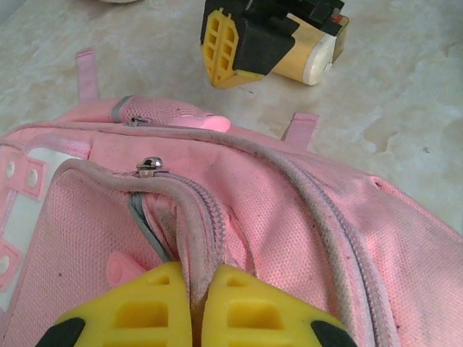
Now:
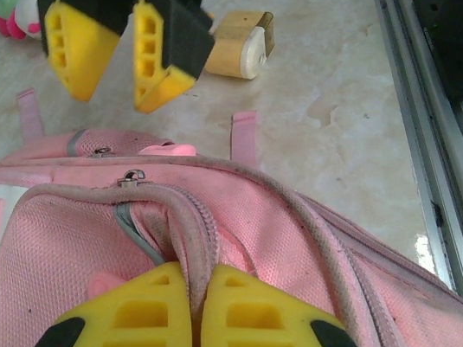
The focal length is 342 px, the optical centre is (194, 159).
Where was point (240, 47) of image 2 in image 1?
[307, 51]
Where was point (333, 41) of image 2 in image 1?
[407, 57]
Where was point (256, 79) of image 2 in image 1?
[317, 86]
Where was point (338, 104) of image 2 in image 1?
[399, 130]
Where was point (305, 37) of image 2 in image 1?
[378, 47]
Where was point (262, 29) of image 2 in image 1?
[334, 37]
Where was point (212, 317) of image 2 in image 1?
on the gripper
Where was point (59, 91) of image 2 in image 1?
[116, 61]
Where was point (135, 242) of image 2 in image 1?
moved
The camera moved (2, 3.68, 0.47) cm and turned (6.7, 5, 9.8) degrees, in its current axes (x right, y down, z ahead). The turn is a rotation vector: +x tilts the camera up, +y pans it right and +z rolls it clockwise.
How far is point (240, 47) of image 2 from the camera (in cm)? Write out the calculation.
Same point in image 1: (307, 51)
Lens distortion: small
With the camera's turn undone = (307, 51) rotated by (-6.7, -5, -9.8) degrees = (256, 81)
Disparity in y = 81 − 47 = 34 px
Pixels from centre = 81 − 159 = -78 px
Depth = (focal length × move down − pixels from centre × move ahead) / disparity = (342 × 3.68 − (-78) × 0.47) / 34 = (1258.56 − (-36.66)) / 34 = 1295.22 / 34 = 38.1 cm
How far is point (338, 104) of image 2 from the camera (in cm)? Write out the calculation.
Same point in image 1: (399, 130)
Lens distortion: small
With the camera's turn undone = (399, 130) rotated by (-6.7, -5, -9.8) degrees = (355, 140)
Disparity in y = 140 − 104 = 36 px
Pixels from centre = 140 − 159 = -19 px
Depth = (focal length × move down − pixels from centre × move ahead) / disparity = (342 × 3.68 − (-19) × 0.47) / 36 = (1258.56 − (-8.93)) / 36 = 1267.49 / 36 = 35.2 cm
